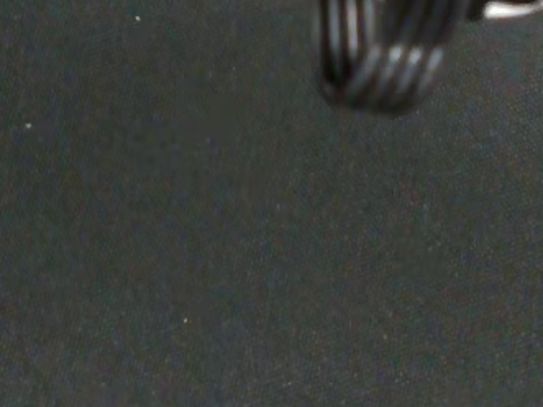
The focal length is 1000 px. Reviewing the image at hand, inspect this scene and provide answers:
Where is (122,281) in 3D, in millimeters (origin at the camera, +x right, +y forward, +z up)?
(-26, 177, -14)

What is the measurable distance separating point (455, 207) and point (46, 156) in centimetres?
7.4

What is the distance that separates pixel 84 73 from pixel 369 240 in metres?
0.060

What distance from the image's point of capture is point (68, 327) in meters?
0.175

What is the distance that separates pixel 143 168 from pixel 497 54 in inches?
2.71

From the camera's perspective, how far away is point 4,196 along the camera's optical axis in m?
0.176

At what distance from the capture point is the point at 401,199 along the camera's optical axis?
0.605ft

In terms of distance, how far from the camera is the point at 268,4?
18.5 centimetres

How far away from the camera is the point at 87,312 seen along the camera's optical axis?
17.5 centimetres

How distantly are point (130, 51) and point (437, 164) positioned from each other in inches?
2.35

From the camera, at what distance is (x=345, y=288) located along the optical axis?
181 mm

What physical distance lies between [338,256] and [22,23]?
0.235ft

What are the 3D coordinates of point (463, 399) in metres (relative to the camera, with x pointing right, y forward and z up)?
(0.033, 0.182, -0.034)

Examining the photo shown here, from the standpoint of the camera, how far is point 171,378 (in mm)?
176

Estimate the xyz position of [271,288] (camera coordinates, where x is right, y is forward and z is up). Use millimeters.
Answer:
(0, 180, -15)

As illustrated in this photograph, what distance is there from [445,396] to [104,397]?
0.195ft

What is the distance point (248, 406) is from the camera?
0.177 m

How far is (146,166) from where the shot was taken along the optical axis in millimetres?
179
